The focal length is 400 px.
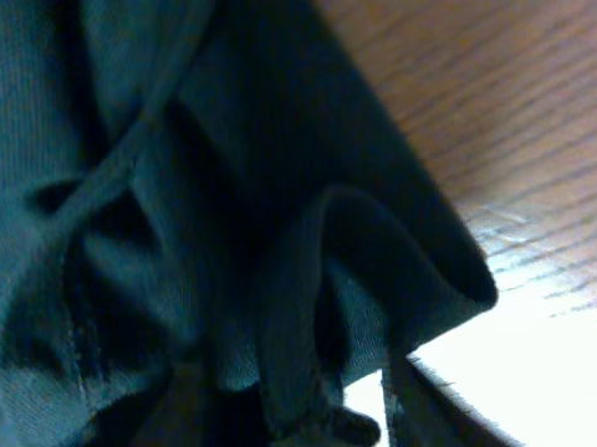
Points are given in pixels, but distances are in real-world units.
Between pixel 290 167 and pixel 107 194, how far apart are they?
0.147 ft

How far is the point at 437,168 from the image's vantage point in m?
0.089

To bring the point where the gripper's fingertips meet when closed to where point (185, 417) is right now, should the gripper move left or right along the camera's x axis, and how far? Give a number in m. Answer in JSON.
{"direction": "left", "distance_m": 0.018}

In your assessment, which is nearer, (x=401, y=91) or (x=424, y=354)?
(x=401, y=91)

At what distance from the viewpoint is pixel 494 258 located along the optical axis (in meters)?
0.094

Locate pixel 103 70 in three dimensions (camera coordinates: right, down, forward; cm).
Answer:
(-4.3, -3.4, 8.9)

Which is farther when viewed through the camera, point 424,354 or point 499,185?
point 424,354

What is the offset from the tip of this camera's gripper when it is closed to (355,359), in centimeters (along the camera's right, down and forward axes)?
(1.6, -0.1, 0.4)

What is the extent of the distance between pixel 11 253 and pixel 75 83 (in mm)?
52

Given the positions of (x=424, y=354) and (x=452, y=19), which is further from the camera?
(x=424, y=354)

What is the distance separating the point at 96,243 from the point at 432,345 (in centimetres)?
9.1

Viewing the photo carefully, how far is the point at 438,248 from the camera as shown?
93 mm

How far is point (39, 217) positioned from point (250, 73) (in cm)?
6.7

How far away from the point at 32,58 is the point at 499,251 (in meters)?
0.113

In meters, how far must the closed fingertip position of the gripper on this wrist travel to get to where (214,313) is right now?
0.023

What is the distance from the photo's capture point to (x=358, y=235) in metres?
0.093

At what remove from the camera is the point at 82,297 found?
10.7 centimetres

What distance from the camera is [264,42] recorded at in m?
0.083

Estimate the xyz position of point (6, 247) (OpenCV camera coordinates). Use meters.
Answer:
(-0.079, 0.007, 0.107)

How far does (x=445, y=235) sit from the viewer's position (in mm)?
92

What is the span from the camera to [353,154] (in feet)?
0.292

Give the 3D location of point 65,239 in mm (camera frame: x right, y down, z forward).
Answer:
(-60, 4, 102)

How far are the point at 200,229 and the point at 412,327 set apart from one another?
2.20 inches

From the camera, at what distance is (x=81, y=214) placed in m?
0.099
